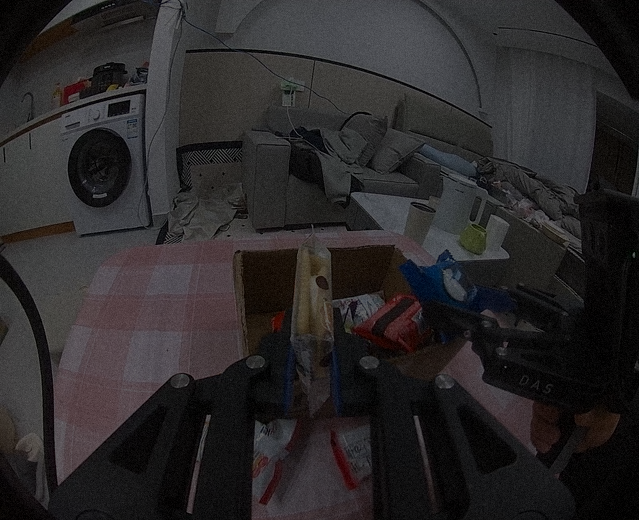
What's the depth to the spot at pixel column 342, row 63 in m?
1.9
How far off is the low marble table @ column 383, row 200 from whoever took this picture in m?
1.5
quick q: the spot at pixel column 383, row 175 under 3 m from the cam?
Yes
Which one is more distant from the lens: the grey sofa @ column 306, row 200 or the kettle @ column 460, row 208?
grey sofa
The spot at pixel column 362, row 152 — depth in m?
2.0
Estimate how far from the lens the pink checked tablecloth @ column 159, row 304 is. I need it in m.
0.4
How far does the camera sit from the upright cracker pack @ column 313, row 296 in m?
0.1
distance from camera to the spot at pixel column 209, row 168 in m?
2.1
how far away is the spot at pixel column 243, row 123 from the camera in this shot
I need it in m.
2.0
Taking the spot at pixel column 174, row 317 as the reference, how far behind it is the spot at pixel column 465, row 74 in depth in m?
1.9
